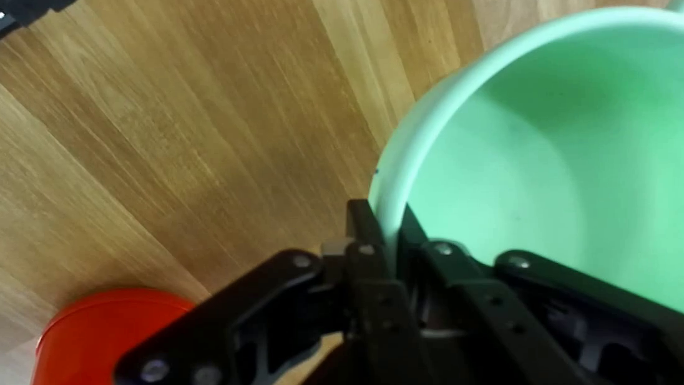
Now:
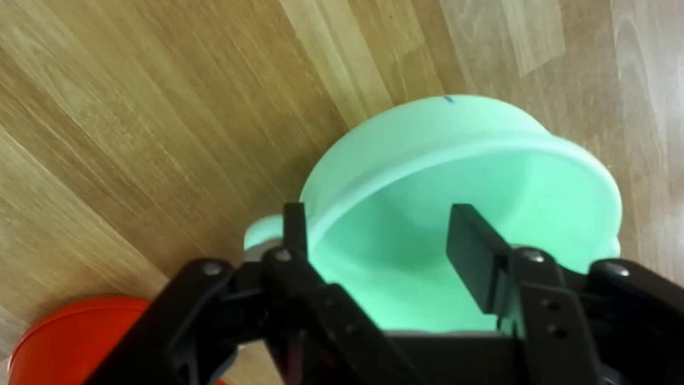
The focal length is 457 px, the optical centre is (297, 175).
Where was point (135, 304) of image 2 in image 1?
[160, 298]
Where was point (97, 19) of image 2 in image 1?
[144, 31]
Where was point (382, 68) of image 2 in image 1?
[416, 89]
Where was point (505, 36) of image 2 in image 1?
hidden
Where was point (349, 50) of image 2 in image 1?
[385, 71]
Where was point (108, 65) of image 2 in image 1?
[151, 75]
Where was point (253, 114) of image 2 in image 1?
[286, 127]
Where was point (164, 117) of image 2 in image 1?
[200, 126]
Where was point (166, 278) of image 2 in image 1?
[189, 274]
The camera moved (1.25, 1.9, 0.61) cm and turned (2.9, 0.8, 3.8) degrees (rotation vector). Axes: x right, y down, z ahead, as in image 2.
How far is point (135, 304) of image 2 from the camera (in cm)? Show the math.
Same point in image 1: (160, 298)
Lens distortion: small
Without the rotation = (160, 298) rotated by (-2.9, -0.8, -3.8) degrees = (160, 333)
Disparity in y = 333 − 304 = 29 px
Pixels from centre = 333 − 175 = 158 px
Depth = (focal length × move down − pixels from centre × move ahead) ÷ disparity = (457 × 1.9 − 158 × 0.61) ÷ 29 = (868.3 − 96.38) ÷ 29 = 771.92 ÷ 29 = 26.6 cm
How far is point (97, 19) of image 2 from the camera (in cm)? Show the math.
Same point in image 1: (144, 31)
Lens distortion: small
Without the rotation = (144, 31) rotated by (-2.9, -0.8, -3.8) degrees = (131, 66)
Disparity in y = 66 − 19 = 47 px
Pixels from centre = 66 − 175 = -109 px
Depth = (focal length × move down − pixels from centre × move ahead) ÷ disparity = (457 × 1.9 − (-109) × 0.61) ÷ 47 = (868.3 − (-66.49)) ÷ 47 = 934.79 ÷ 47 = 19.9 cm
